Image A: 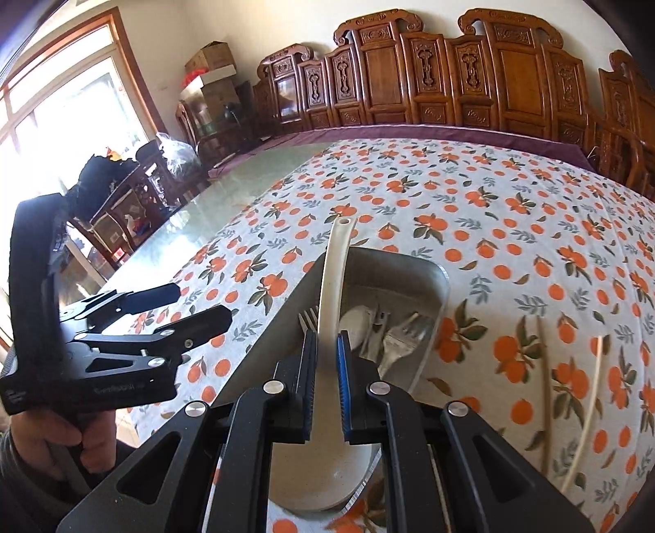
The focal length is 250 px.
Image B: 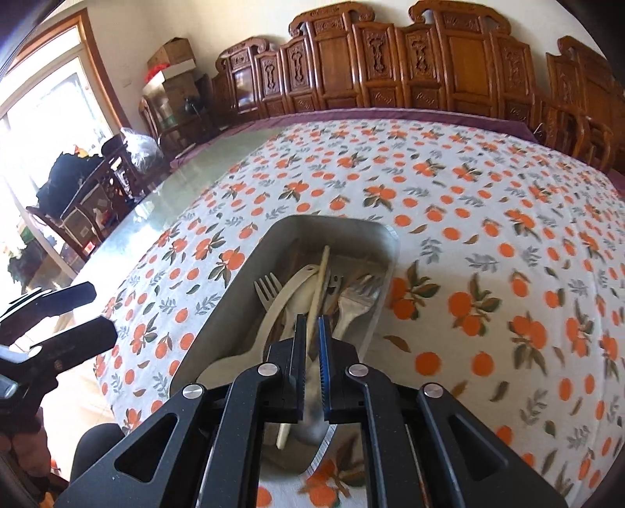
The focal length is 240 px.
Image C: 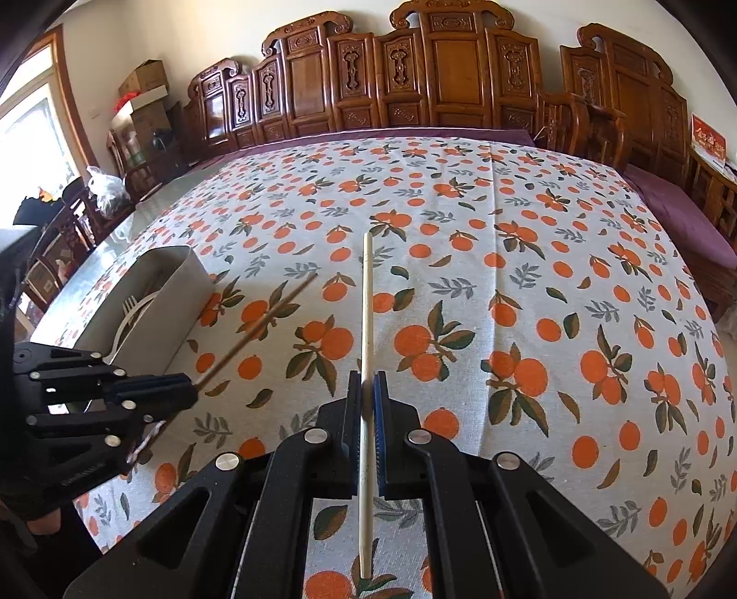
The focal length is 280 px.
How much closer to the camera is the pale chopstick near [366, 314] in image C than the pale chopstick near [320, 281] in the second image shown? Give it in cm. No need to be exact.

7cm

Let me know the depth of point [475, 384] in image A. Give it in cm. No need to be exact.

16cm

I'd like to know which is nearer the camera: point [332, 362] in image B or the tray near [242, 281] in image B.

point [332, 362] in image B

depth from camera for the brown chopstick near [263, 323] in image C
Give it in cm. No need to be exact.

23cm

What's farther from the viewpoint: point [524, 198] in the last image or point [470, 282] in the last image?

point [524, 198] in the last image

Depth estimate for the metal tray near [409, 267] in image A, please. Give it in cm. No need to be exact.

21cm

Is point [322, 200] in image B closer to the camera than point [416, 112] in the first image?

yes

